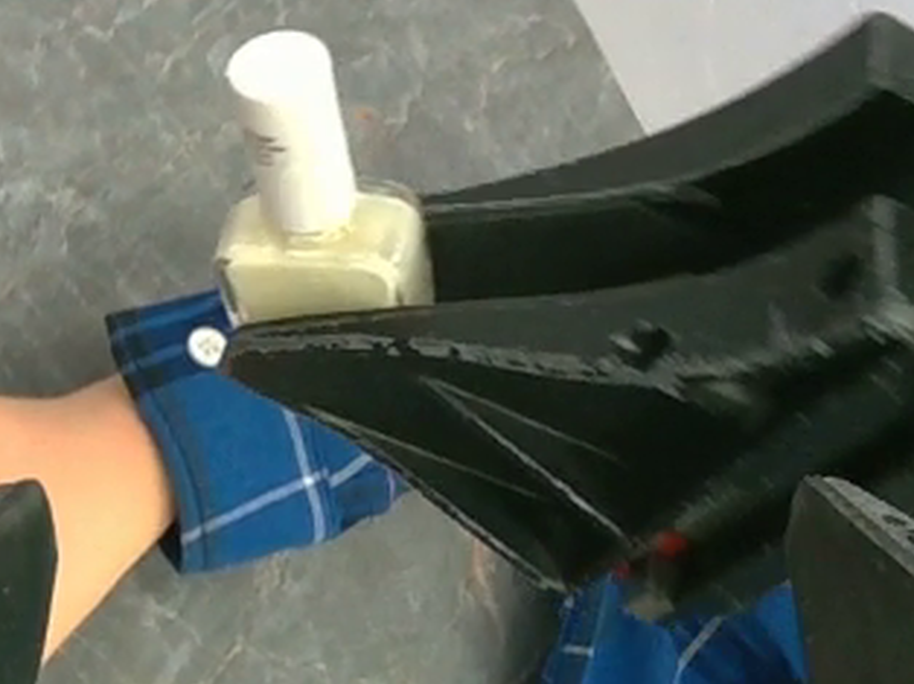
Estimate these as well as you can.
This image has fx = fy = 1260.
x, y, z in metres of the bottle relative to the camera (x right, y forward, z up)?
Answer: -0.020, 0.212, 0.017
